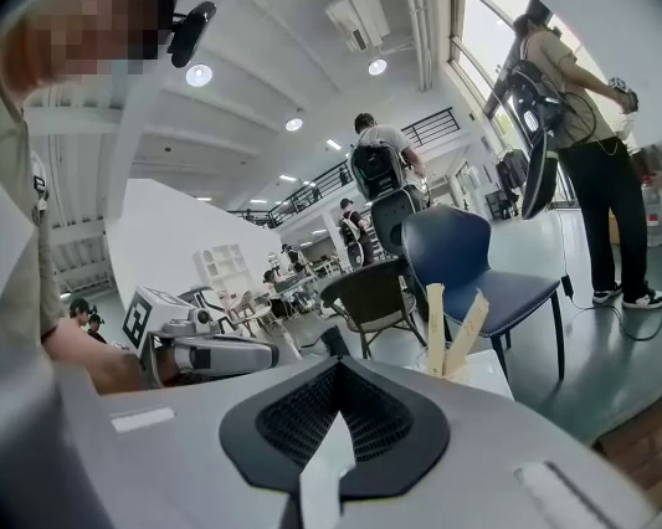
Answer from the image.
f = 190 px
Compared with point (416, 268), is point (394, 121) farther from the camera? yes
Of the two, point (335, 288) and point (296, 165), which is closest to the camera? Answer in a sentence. The nearer one is point (335, 288).
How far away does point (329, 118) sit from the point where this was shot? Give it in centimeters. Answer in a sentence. It's roughly 546.3 cm from the lens.
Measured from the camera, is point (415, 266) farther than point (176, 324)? yes
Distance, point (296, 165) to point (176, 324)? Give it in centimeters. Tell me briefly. Roughly 812.5 cm in a straight line.
